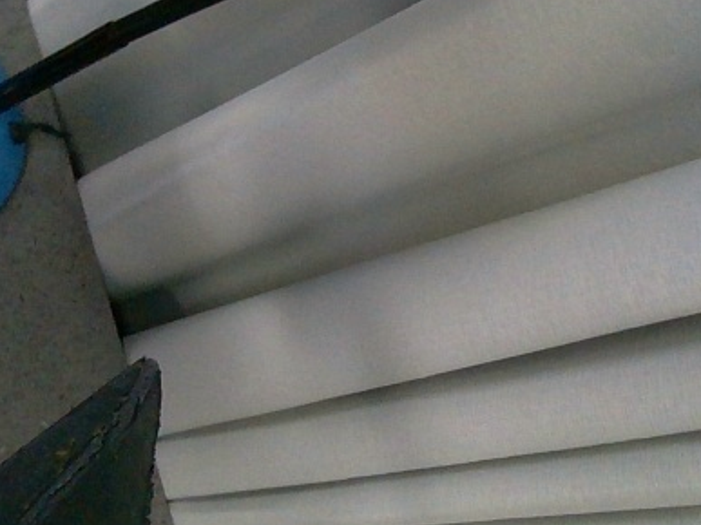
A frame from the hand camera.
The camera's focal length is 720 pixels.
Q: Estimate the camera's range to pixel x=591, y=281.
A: 251mm
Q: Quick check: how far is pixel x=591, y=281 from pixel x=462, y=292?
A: 54mm
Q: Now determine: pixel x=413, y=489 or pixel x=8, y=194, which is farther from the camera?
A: Pixel x=8, y=194
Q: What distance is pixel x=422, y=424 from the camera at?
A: 309mm
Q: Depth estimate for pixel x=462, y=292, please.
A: 287mm
